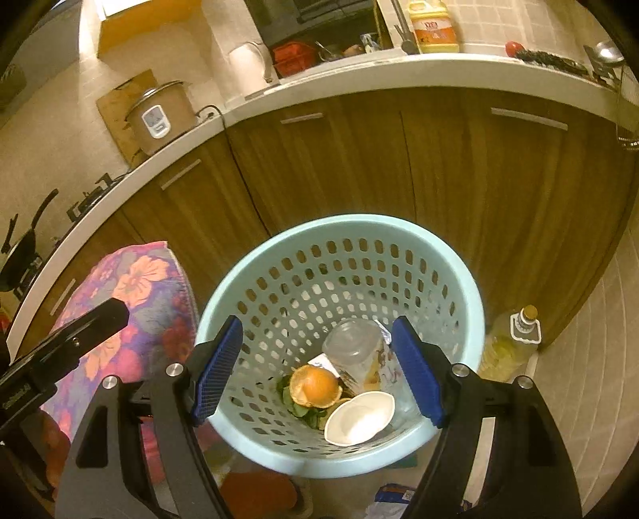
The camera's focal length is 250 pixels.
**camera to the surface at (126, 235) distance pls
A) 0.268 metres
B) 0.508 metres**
B

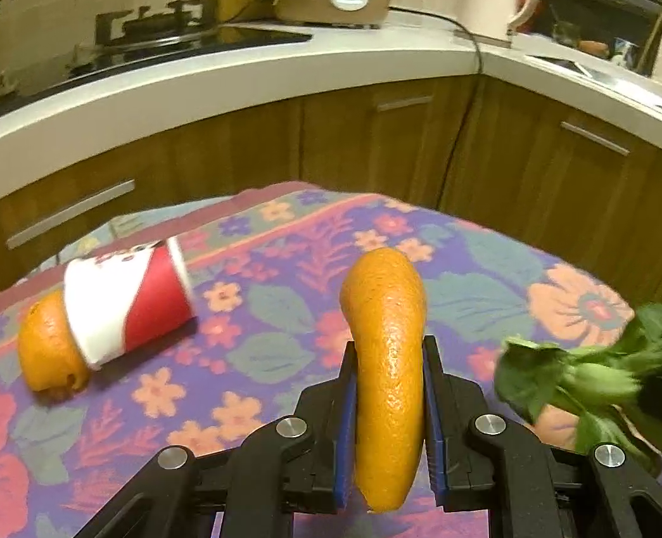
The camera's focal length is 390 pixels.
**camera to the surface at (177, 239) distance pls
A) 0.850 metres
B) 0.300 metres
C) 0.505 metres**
B

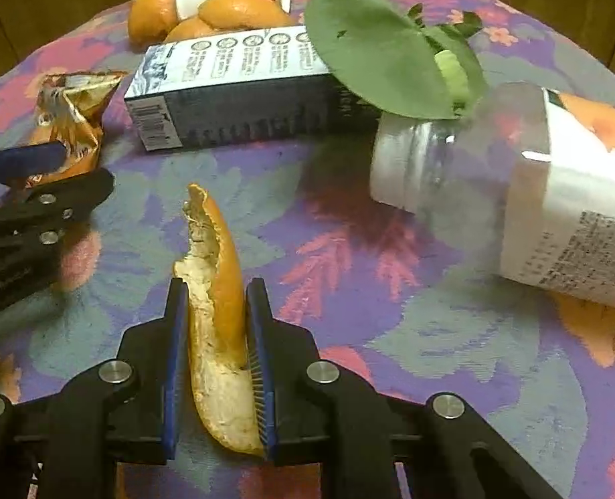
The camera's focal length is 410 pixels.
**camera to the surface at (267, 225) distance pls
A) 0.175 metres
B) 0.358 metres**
A

